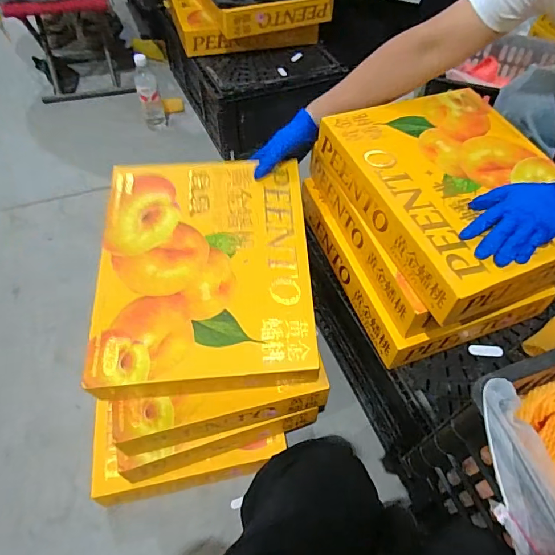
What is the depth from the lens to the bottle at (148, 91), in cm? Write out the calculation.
Edge pixels: (136, 53), (158, 128)
Actual size across the line of sight ≈ 24.4 cm
Apparent size = sqrt((158 - 136)^2 + (128 - 53)^2) = 78 px
Focal length ≈ 440 px
Distance = focal length * actual size / apparent size = 440 * 24.4 / 78 = 137.6 cm
